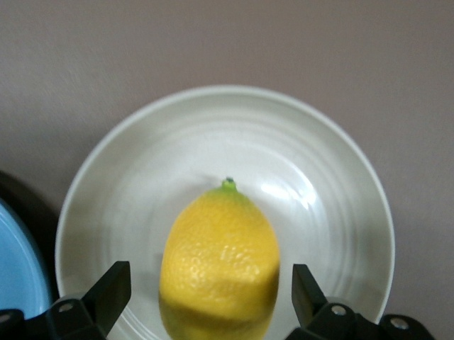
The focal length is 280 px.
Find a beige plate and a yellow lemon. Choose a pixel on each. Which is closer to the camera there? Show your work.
Beige plate: pixel (319, 178), depth ~ 17.0 cm
Yellow lemon: pixel (220, 263), depth ~ 12.5 cm
Compare the depths: 12.5 < 17.0
Closer to the camera: yellow lemon
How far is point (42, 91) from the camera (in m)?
0.17
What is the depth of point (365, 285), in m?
0.17
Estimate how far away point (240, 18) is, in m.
0.18
